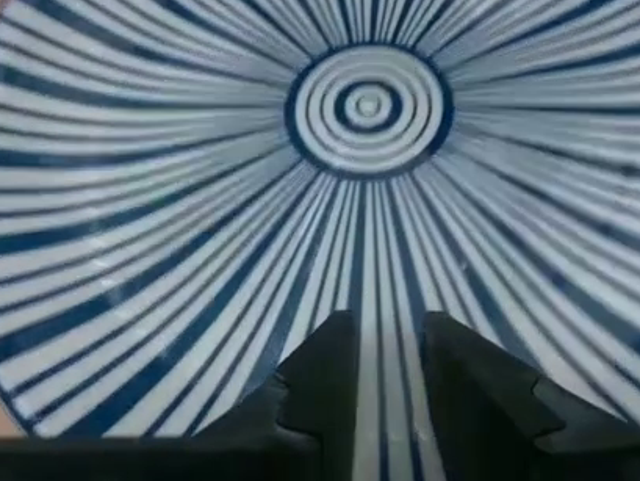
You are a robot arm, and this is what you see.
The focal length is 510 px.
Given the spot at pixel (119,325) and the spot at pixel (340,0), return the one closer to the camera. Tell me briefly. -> the spot at pixel (119,325)
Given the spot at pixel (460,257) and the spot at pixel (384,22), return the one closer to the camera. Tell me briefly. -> the spot at pixel (460,257)
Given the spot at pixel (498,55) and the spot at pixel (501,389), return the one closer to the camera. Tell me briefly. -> the spot at pixel (501,389)
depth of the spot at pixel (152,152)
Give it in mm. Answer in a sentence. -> I'd estimate 148 millimeters.
